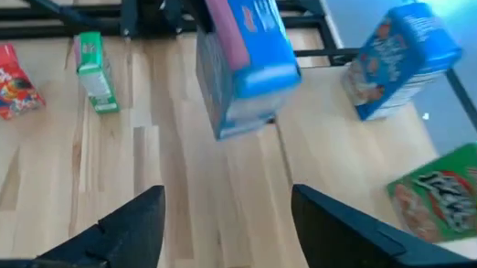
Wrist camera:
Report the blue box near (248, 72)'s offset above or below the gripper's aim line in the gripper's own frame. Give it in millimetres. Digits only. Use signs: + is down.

-38

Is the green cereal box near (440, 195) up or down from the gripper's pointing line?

down

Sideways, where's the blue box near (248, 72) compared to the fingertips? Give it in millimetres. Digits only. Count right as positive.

11

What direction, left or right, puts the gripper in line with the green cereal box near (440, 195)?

right

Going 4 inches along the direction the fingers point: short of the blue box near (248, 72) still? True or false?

false

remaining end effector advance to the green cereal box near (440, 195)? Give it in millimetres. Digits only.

150

